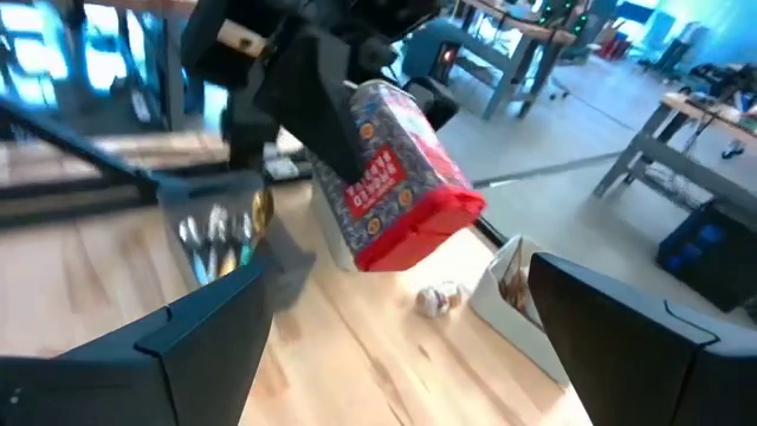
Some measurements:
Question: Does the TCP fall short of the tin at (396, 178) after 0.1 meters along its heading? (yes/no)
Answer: no

